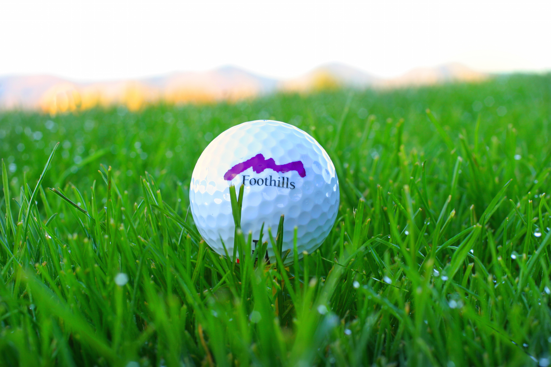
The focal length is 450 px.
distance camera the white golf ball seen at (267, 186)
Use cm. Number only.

12.6

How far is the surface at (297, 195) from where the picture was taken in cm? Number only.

12.9

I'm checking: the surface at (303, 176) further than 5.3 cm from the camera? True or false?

true

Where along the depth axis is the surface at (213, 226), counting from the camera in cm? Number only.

13.0

